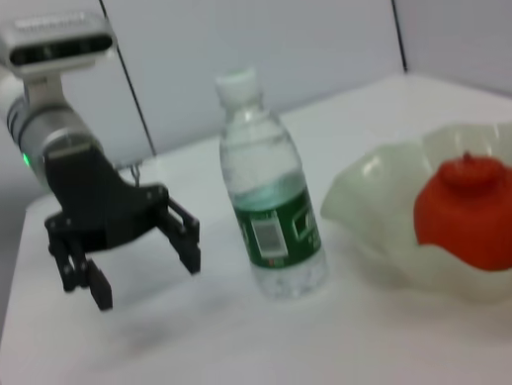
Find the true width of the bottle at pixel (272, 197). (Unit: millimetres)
58mm.
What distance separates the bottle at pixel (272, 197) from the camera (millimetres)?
431mm.
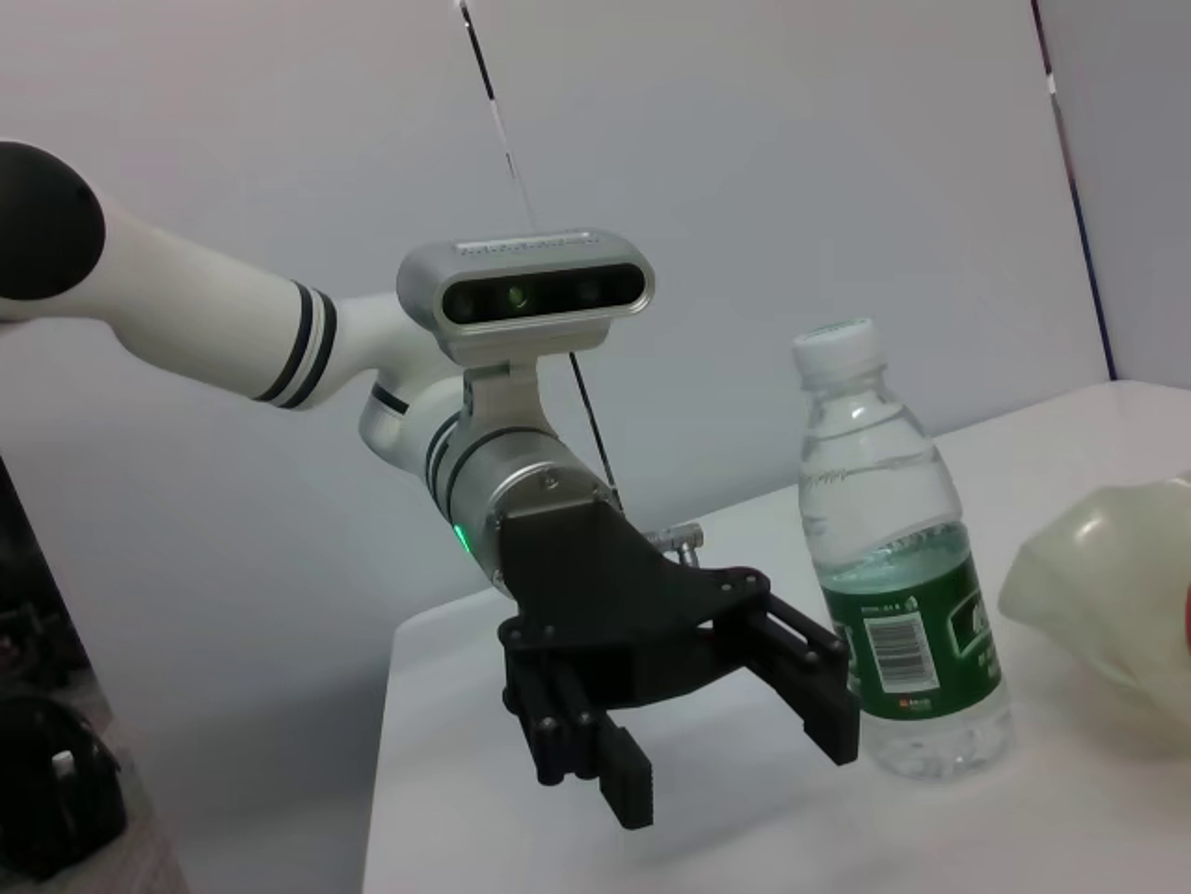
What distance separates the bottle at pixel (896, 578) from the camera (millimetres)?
420mm.
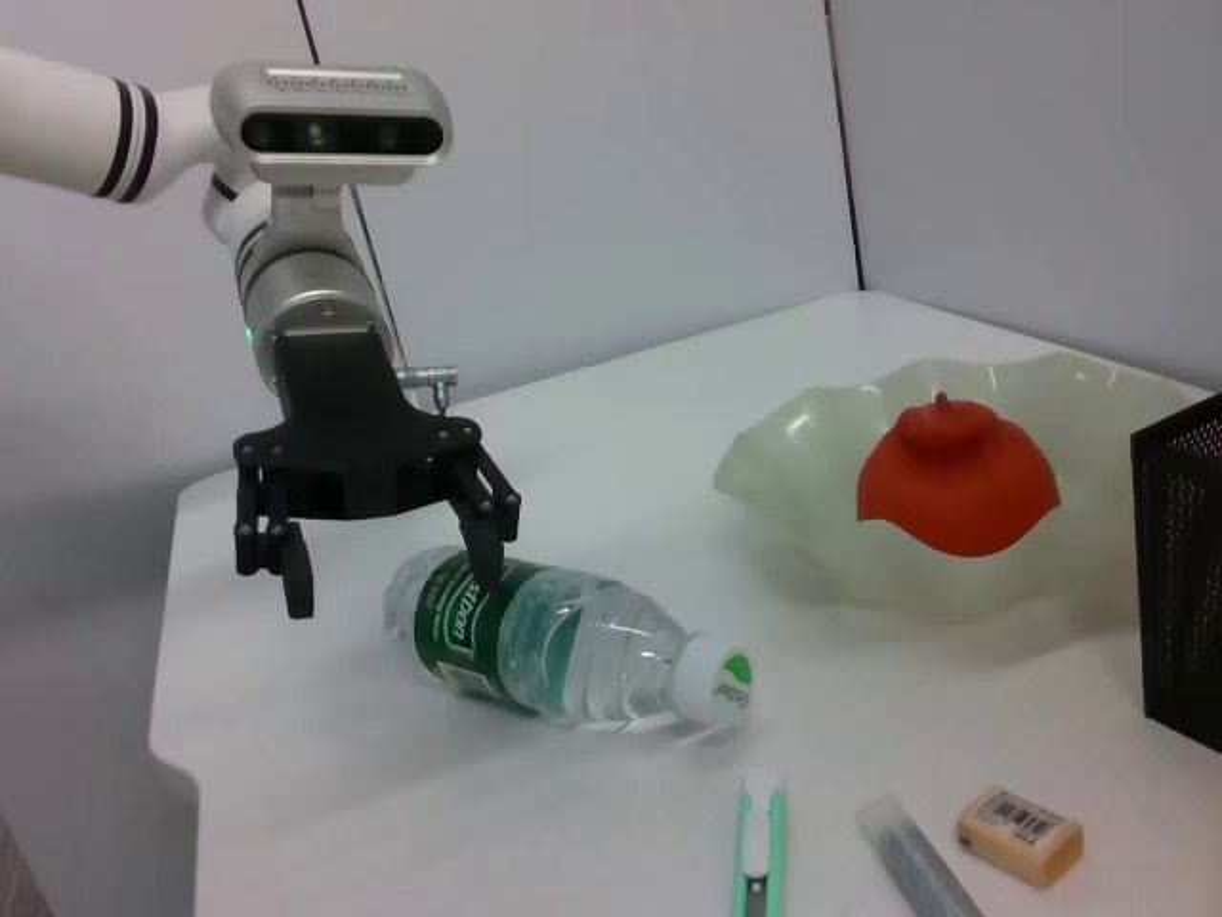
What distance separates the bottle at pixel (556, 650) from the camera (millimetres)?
461mm.
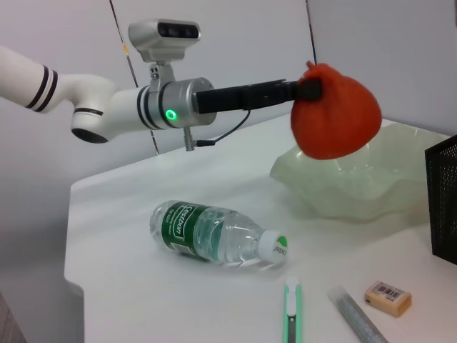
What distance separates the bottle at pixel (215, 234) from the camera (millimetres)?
468mm.
